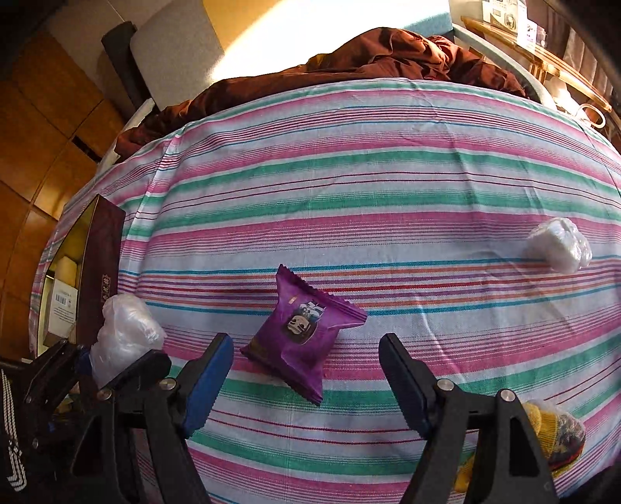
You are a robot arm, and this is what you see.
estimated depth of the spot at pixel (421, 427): 6cm.
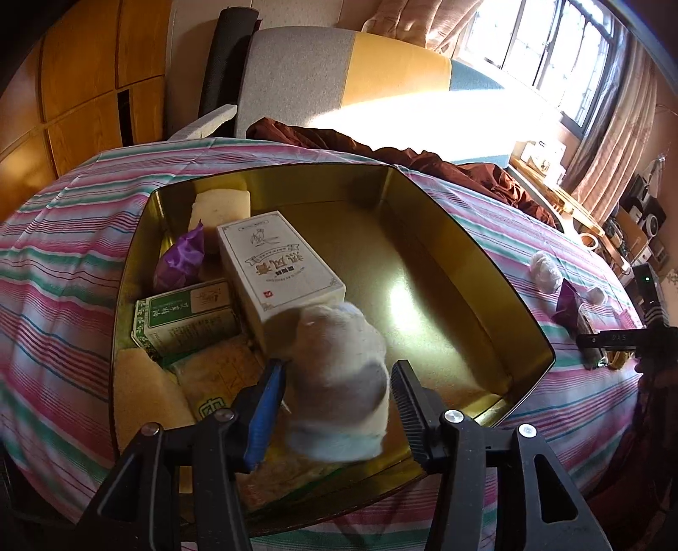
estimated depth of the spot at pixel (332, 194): 29cm.
